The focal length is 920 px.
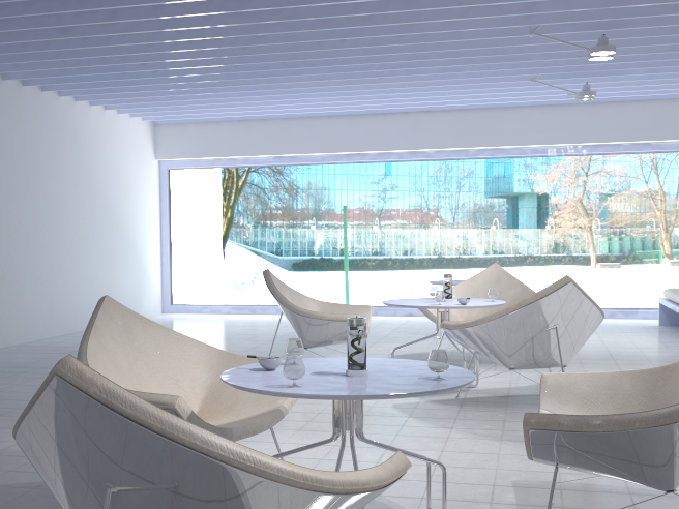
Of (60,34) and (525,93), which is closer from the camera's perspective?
(60,34)

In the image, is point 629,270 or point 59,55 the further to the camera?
point 629,270

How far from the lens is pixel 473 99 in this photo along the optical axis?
33.7 feet

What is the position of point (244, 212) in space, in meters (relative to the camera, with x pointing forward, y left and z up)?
(13.40, 1.39, 0.61)

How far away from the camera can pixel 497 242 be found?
12.7 metres

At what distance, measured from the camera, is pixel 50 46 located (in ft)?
23.2

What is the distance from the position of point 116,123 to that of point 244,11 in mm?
4720

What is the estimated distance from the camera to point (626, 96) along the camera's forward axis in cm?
1059

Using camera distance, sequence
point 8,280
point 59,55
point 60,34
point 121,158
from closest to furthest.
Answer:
point 60,34 → point 59,55 → point 8,280 → point 121,158

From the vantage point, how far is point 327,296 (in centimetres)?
1318

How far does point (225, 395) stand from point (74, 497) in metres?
1.73

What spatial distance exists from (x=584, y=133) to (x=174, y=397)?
864 centimetres

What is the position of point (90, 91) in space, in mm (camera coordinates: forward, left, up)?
(9269, 2531, 1659)

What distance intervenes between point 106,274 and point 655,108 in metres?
6.42

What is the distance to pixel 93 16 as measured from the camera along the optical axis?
6230mm

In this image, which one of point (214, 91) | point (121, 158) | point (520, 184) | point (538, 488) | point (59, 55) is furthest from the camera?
point (520, 184)

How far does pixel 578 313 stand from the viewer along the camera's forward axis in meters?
5.21

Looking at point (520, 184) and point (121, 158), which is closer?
point (121, 158)

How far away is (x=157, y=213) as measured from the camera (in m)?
11.8

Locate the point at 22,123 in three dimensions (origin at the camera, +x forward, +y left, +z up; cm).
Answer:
(864, 303, 125)

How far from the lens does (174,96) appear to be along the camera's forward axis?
9.83 metres

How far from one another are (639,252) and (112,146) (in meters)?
6.87

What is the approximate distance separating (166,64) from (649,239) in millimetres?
7158
